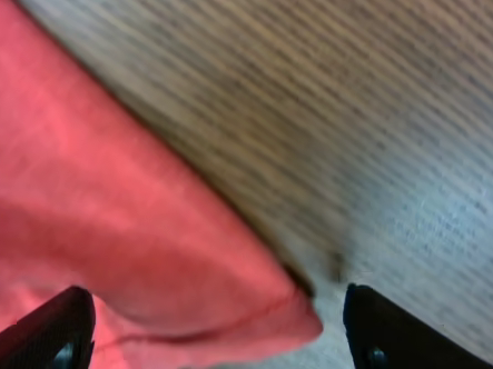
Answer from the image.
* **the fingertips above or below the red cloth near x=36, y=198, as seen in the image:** Below.
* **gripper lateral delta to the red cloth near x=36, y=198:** 5.1 centimetres to the left.
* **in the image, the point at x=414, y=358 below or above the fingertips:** Below.
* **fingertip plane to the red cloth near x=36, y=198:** 1.1 centimetres.
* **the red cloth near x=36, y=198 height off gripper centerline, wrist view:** 2.4 centimetres up.
